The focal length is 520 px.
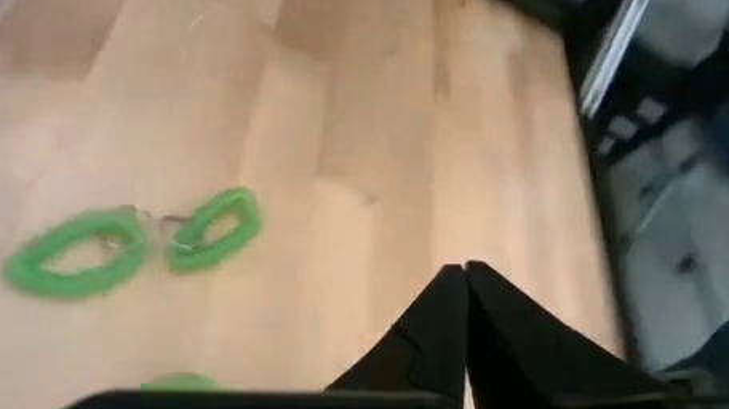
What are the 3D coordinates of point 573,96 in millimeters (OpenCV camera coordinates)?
(242, -125, 576)

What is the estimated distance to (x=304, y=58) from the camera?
15.83 inches

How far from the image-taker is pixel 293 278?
32.9cm

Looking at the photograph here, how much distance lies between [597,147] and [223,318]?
41.7 cm

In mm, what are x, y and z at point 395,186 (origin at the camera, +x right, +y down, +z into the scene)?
(25, -14, 395)

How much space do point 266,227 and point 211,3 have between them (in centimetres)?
17.3

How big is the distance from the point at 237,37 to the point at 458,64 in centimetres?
21.5

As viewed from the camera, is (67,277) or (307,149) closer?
(67,277)

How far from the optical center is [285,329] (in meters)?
0.313

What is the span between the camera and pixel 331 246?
0.350 meters

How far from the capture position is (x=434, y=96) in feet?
1.494

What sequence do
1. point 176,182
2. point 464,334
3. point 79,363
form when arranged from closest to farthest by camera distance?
point 464,334 → point 79,363 → point 176,182

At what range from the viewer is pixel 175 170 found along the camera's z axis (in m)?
0.319

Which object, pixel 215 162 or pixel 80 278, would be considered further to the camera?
pixel 215 162

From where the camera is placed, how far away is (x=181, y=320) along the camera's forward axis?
289 millimetres

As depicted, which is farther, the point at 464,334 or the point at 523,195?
the point at 523,195

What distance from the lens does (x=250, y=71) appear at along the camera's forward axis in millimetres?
373

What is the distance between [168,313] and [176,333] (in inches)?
0.44

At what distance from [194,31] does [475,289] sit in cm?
33.6

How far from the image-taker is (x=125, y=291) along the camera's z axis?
0.920 feet

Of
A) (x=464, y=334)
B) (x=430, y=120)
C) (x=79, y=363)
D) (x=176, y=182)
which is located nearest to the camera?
(x=464, y=334)

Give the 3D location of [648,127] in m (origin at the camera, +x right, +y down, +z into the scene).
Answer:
(0.402, -0.110, 0.693)

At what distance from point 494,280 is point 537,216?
0.396m
